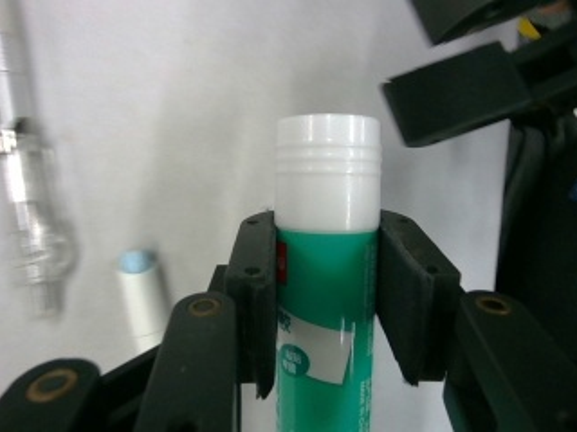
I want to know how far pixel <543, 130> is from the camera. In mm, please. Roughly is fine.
309 mm
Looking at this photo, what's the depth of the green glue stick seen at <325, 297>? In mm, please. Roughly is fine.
80 mm
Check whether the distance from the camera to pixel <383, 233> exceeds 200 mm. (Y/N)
N
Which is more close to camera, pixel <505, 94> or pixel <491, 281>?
Pixel <505, 94>
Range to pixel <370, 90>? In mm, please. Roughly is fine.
174 mm
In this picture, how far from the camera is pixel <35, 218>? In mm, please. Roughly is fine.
134 mm
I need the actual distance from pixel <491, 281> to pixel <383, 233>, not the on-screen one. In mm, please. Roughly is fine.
119 mm
